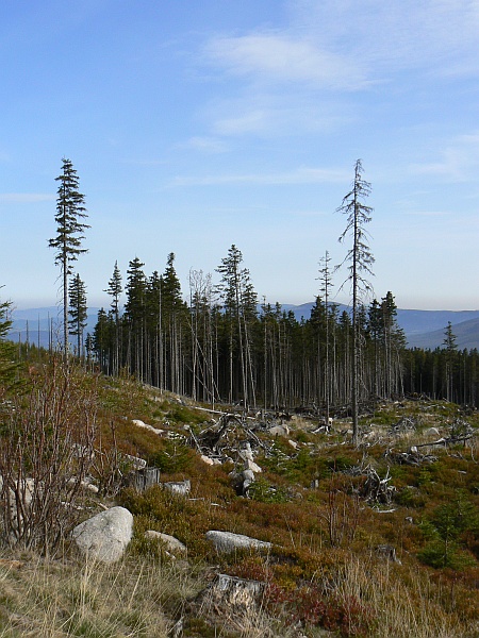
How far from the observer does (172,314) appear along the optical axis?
45625 millimetres

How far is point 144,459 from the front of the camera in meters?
12.5

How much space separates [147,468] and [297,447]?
12.1m

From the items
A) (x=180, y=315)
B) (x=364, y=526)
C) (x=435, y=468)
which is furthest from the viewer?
(x=180, y=315)

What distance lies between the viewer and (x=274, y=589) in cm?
555

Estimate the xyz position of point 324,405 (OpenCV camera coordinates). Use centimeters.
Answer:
(894, 917, 5334)

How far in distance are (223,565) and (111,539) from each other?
149cm

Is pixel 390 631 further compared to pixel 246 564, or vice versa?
pixel 246 564

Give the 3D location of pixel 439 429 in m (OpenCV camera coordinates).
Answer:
(9.82, 5.42, 24.83)

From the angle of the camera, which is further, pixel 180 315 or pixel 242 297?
pixel 180 315

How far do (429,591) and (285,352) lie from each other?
53.8m

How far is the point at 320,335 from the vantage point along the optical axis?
54.7m

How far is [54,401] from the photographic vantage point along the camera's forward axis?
6027mm

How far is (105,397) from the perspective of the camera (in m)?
20.8

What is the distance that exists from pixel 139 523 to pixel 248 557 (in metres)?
1.85

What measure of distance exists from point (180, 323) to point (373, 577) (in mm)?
47316

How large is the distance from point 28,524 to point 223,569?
7.99 feet

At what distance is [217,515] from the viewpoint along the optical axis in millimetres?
8812

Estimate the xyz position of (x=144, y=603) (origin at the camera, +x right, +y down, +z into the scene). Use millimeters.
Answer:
(-951, 2843, 5039)

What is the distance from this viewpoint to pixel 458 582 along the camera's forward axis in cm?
767

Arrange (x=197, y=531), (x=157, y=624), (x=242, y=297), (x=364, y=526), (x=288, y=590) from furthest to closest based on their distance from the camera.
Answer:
(x=242, y=297)
(x=364, y=526)
(x=197, y=531)
(x=288, y=590)
(x=157, y=624)

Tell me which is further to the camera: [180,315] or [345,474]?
[180,315]

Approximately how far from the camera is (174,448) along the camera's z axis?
43.0ft
